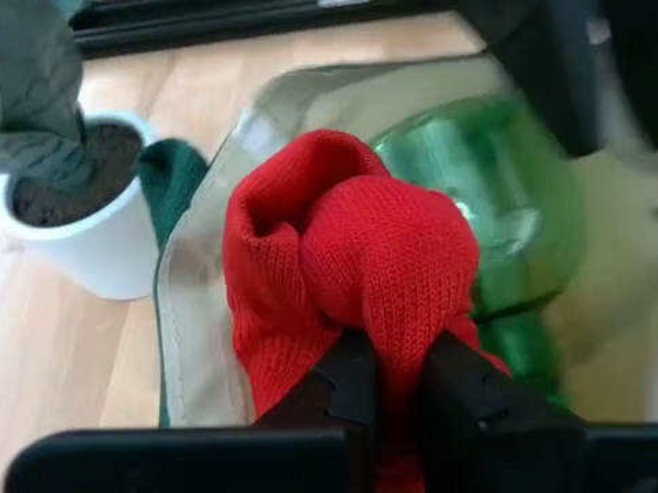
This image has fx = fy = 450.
deeper object, the surface at (509, 400) vs the surface at (572, 29) ... the surface at (572, 29)
the surface at (56, 401) depth ... 0.223 m
estimated depth of the surface at (651, 102) ... 0.110 m
the surface at (4, 192) camera distance ... 0.216 m
range to the surface at (421, 459) ... 0.085 m
distance camera to the surface at (87, 321) ... 0.241 m
measured distance the surface at (87, 321) to the surface at (651, 102) ... 0.261 m
